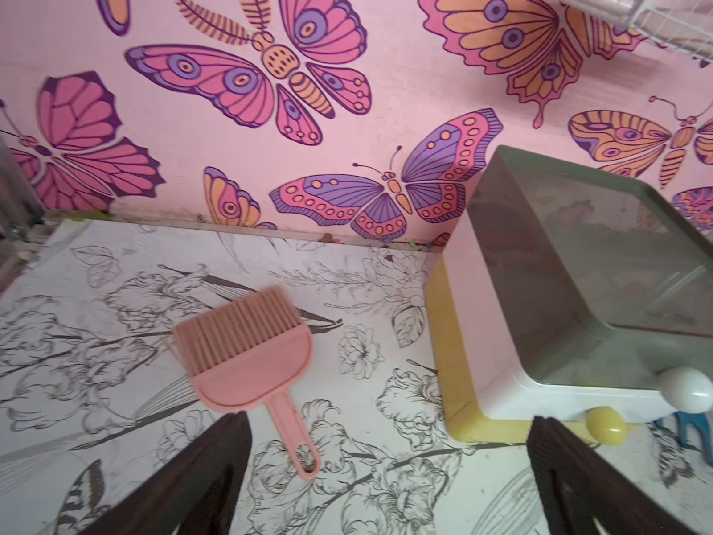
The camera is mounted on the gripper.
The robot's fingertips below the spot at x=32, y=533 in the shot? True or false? false
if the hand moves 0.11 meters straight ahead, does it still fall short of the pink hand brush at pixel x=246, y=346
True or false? true
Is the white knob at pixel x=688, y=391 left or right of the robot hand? right
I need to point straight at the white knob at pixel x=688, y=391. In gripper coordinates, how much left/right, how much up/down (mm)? right: 200 millimeters / down: 75 millimeters
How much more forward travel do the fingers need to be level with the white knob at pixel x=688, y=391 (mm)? 81 millimeters
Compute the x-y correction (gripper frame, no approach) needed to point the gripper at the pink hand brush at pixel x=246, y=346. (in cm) left: 15.4 centimeters / down: 13.0 centimeters
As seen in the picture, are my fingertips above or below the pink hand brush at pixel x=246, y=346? below
